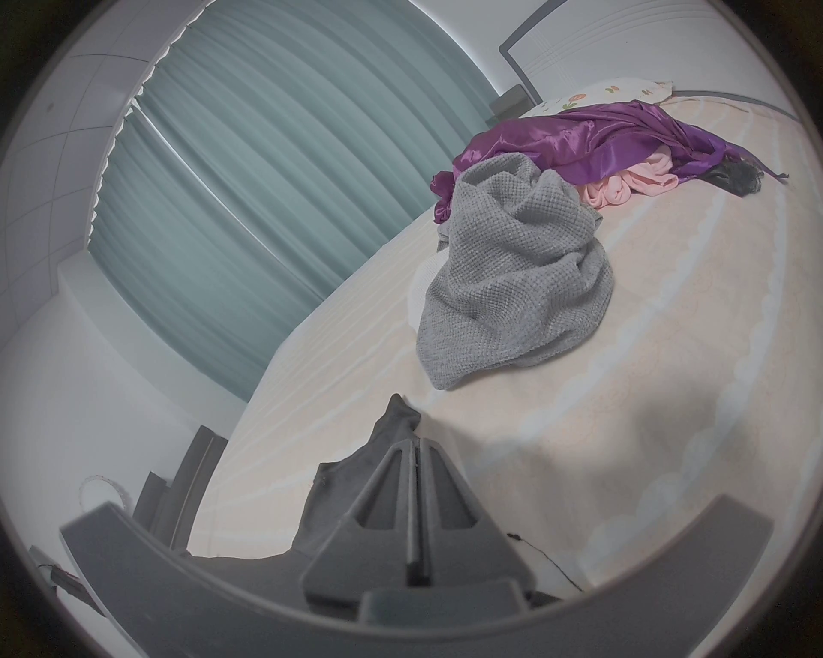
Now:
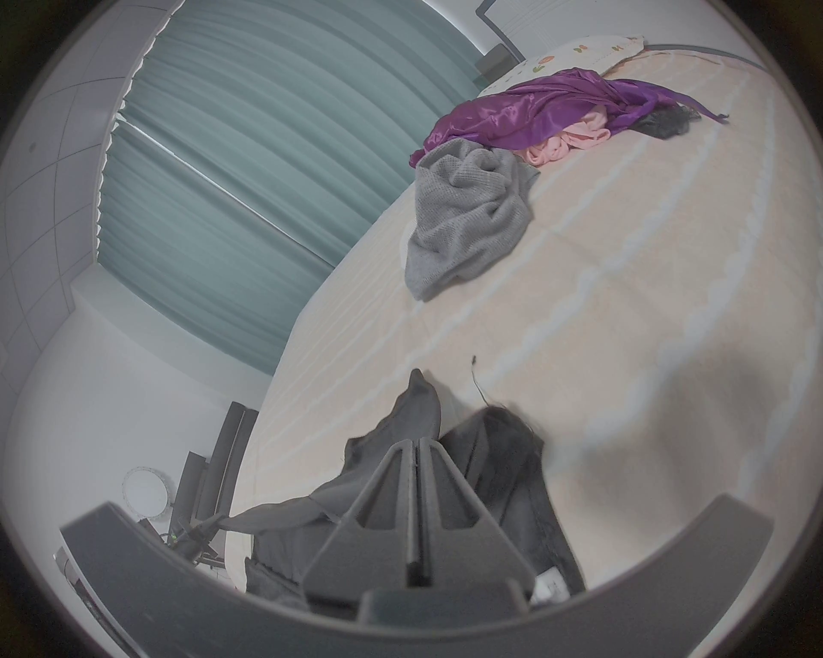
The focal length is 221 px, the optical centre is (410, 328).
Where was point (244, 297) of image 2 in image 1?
[226, 317]
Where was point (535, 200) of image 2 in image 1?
[608, 254]
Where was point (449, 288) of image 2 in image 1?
[489, 377]
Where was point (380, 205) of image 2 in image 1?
[379, 240]
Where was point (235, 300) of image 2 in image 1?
[217, 319]
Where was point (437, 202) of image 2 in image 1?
[489, 240]
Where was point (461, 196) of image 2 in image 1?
[528, 237]
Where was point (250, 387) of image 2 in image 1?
[223, 413]
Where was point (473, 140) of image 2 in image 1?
[532, 161]
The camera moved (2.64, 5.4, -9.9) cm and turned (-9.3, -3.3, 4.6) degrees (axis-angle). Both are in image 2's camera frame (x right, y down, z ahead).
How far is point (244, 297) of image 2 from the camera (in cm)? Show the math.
In image 1: (226, 317)
Lens distortion: too large to triangulate
Estimated depth ≈ 167.8 cm
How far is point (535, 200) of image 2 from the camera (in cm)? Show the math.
In image 1: (608, 254)
Lens distortion: too large to triangulate
Estimated depth ≈ 22.7 cm
